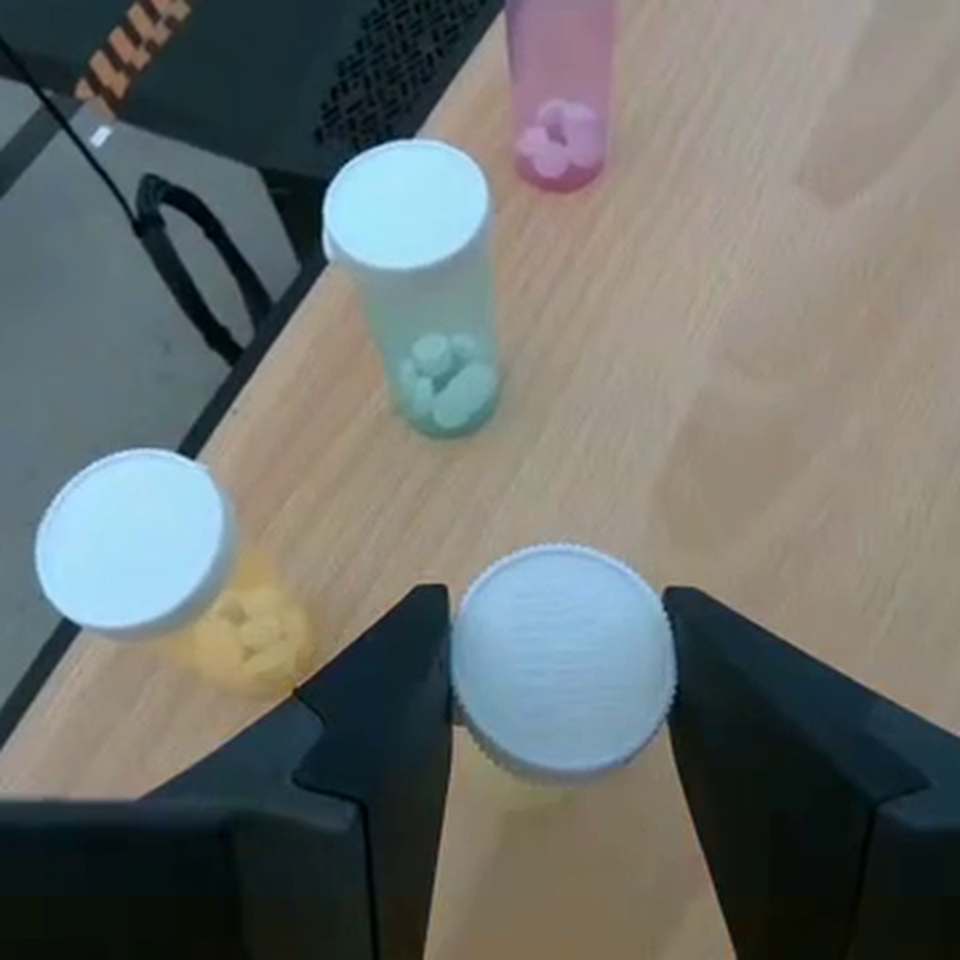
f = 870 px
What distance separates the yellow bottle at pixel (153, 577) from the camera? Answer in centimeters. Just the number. 11.5
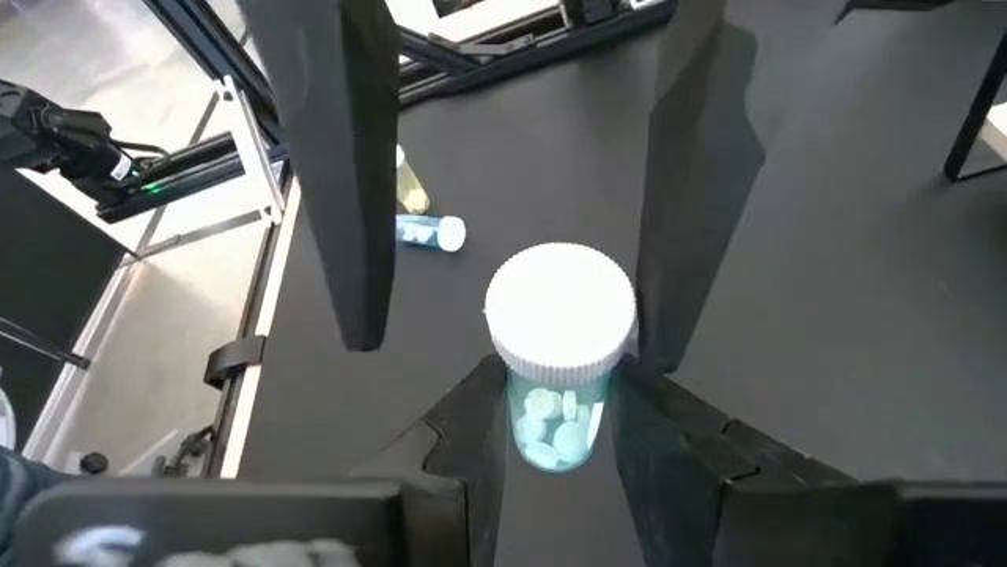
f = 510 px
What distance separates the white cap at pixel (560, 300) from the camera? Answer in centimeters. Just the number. 9.5
